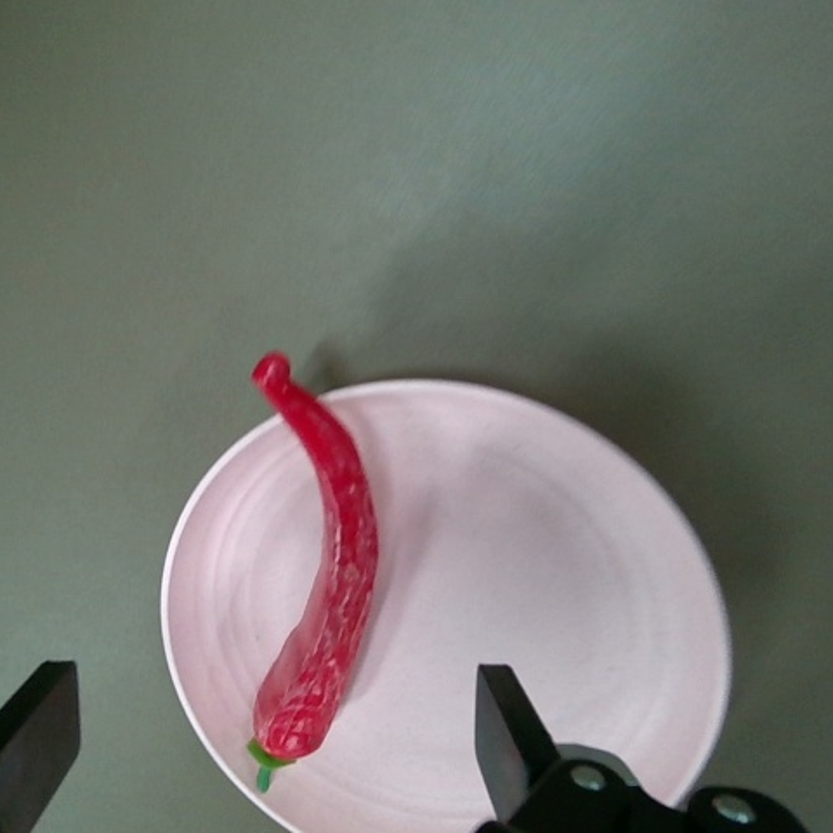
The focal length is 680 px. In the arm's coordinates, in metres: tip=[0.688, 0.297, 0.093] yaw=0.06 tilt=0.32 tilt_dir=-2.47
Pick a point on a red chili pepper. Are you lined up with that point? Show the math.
Red chili pepper: at (327, 582)
Spot straight below the gripper: (344, 556)
Offset right in the image ≈ -0.007 m
Offset up in the image ≈ -0.012 m
Image right, in the arm's axes = (cos(yaw), sin(yaw)) = (cos(0.06), sin(0.06)) = (0.998, 0.060)
Image up, in the arm's axes = (-sin(yaw), cos(yaw)) = (-0.060, 0.998)
Move = offset right · image right + offset up · image up = -0.007 · (0.998, 0.060) + (-0.012) · (-0.060, 0.998) = (-0.006, -0.012) m
Target = tip + move = (0.688, 0.297) + (-0.006, -0.012) = (0.682, 0.285) m
Distance to move = √((-0.006)² + (-0.012)²) = 0.013 m
Lined up (within 0.02 m)? 0.013 < 0.02, so yes
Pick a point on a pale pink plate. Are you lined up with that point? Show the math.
Pale pink plate: at (544, 573)
Spot straight below the gripper: (344, 556)
Offset right in the image ≈ 0.066 m
Offset up in the image ≈ -0.014 m
Image right, in the arm's axes = (cos(yaw), sin(yaw)) = (cos(0.06), sin(0.06)) = (0.998, 0.060)
Image up, in the arm's axes = (-sin(yaw), cos(yaw)) = (-0.060, 0.998)
Move = offset right · image right + offset up · image up = 0.066 · (0.998, 0.060) + (-0.014) · (-0.060, 0.998) = (0.067, -0.010) m
Target = tip + move = (0.688, 0.297) + (0.067, -0.010) = (0.755, 0.287) m
Distance to move = √(0.067² + (-0.010)²) = 0.068 m
Lined up (within 0.02 m)? 0.068 ≥ 0.02, so no
